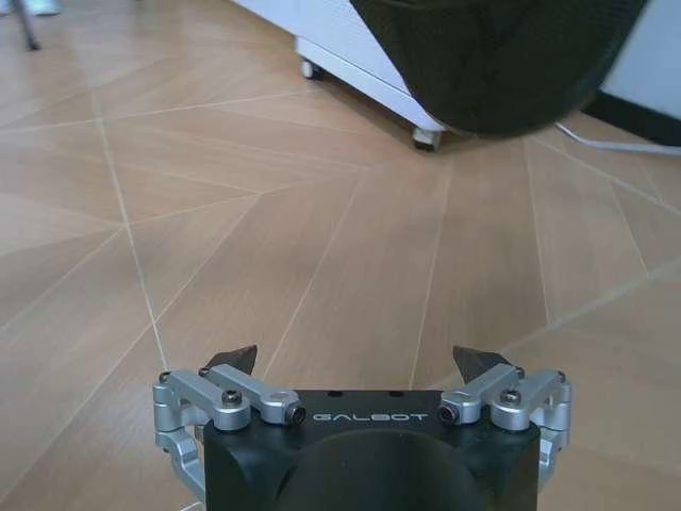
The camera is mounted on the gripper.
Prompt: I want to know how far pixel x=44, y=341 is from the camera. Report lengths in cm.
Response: 39.8

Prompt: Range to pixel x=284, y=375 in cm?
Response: 39.5

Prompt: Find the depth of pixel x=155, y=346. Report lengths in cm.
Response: 40.5

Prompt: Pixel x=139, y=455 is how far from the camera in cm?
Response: 32.8

